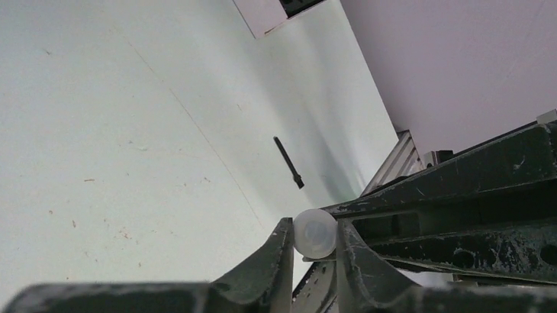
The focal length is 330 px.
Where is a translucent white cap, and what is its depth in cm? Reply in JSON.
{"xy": [314, 233], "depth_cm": 13.3}
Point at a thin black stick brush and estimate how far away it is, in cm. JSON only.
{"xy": [288, 162], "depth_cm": 45.5}
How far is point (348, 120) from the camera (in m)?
0.589
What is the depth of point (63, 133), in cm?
26.3
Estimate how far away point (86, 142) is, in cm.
27.5
